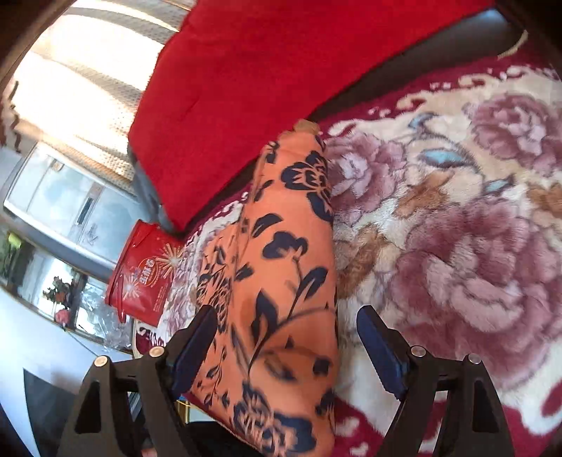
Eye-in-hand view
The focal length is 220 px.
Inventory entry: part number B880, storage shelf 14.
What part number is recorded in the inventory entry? The recorded part number is B880.
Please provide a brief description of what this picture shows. The picture shows an orange fabric item with a dark floral pattern lying on a flower-patterned textile, with a plain red surface behind it and two black gripper fingers in the foreground.
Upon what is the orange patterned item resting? It is resting on a textile decorated with large flowers.
depth check: pixel x=111, y=249 vs pixel x=263, y=372, which is farther pixel x=111, y=249
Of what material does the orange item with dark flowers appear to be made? It appears to be made of fabric.
Camera distance of pixel x=216, y=262? [cm] 29.3 centimetres
